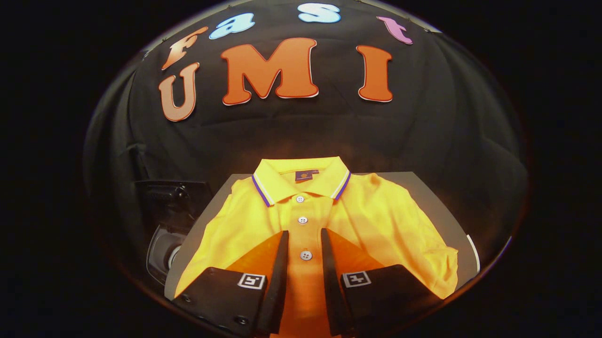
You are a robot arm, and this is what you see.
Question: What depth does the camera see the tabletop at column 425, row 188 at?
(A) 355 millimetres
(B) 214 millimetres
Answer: (B)

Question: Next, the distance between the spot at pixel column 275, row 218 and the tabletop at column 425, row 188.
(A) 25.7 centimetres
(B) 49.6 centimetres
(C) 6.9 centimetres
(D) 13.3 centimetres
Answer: (A)

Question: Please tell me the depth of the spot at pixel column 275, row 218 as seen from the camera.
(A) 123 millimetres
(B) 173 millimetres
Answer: (B)

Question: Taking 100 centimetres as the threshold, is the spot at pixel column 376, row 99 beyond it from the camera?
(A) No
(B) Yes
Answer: (A)

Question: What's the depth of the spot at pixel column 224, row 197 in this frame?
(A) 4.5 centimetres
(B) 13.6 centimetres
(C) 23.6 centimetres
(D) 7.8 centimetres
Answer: (C)

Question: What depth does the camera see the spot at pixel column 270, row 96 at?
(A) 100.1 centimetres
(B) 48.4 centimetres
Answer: (B)

